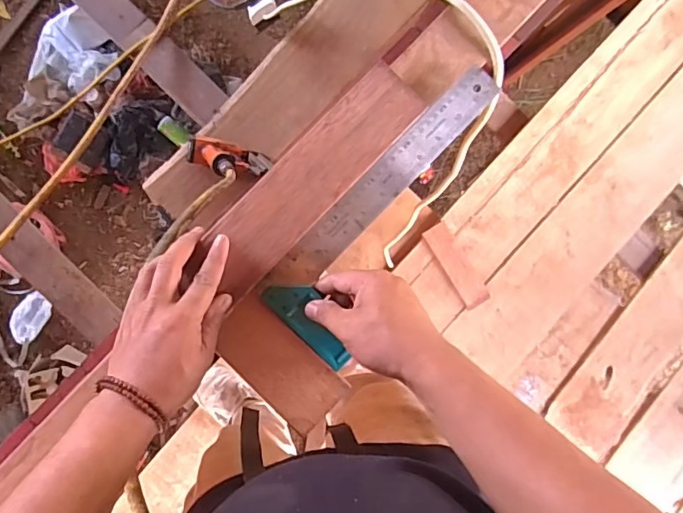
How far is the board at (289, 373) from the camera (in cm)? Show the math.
Edges: (227, 318), (324, 417)
Actual size ≈ 13.0 cm
Size in the image = sqrt((324 - 227)^2 + (417 - 318)^2) = 139 px
Focal length ≈ 520 px
Depth = focal length * actual size / size in the image = 520 * 13.0 / 139 = 48.6 cm
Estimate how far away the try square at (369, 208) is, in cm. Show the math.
Edges: (472, 68), (313, 351)
Actual size ≈ 30.6 cm
Size in the image = sqrt((472 - 313)^2 + (351 - 68)^2) = 325 px
Depth = focal length * actual size / size in the image = 520 * 30.6 / 325 = 49.0 cm
